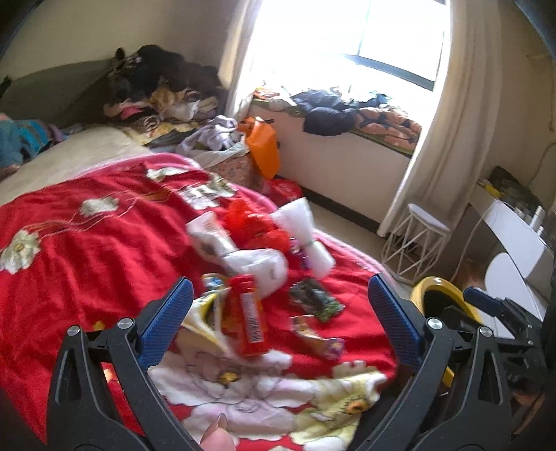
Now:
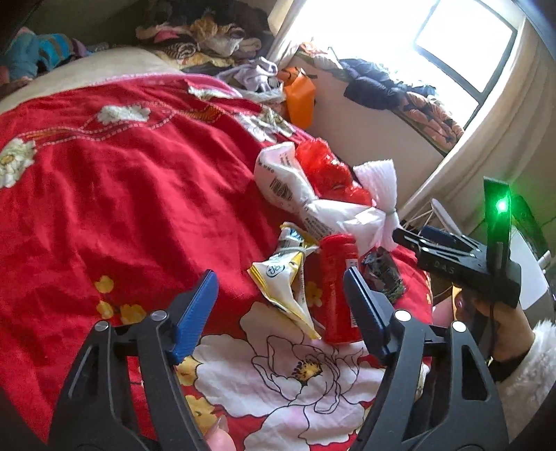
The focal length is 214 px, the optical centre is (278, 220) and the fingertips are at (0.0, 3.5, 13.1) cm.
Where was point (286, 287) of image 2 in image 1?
[198, 319]
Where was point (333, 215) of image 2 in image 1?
[240, 261]
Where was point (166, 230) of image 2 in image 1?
[129, 289]
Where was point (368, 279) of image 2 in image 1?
[295, 305]
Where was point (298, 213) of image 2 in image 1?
[221, 264]
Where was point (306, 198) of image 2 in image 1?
[224, 252]
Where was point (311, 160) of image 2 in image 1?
[235, 218]
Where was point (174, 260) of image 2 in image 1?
[134, 307]
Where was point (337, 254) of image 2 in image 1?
[237, 291]
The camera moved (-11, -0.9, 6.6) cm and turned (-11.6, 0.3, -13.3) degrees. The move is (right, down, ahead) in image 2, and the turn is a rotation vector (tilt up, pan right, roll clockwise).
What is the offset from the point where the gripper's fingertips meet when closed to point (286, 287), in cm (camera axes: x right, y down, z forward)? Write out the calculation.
Same point in image 1: (198, 319)
Lens distortion: too large to triangulate
Depth ≈ 14.3 cm
Right of the camera = (x - centre x) × depth / focal length = (286 - 278) × 14.3 / 214 = 0.5 cm
Down from the camera = (y - centre y) × depth / focal length = (287 - 220) × 14.3 / 214 = 4.5 cm
Offset = (right, down, depth) - fingertips = (0.5, 4.5, 14.3) - (0.0, 3.5, 13.1) = (0.5, 1.0, 1.2) cm
Between the fingers? maybe
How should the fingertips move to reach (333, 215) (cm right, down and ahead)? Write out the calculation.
Same point in image 1: (240, 261)
Lens distortion: small
Without the rotation = (240, 261) rotated by (11.6, -0.3, 13.3) degrees = (236, 208)
Shift in x = 236 - 333 = -97 px
Pixels from centre = 236 - 278 = -42 px
Depth = (focal length × move right - pixels from centre × move ahead) / shift = (214 × (-11) - (-42) × 6.6) / (-97) = (-2354 - (-277.2)) / (-97) = -2076.8 / (-97) = 21.4 cm
Right of the camera ≈ 5.6 cm
Down from the camera ≈ -0.6 cm
Offset = (right, down, depth) - fingertips = (5.6, -0.6, 21.4) - (0.0, 3.5, 13.1) = (5.6, -4.1, 8.3) cm
Between the fingers? no
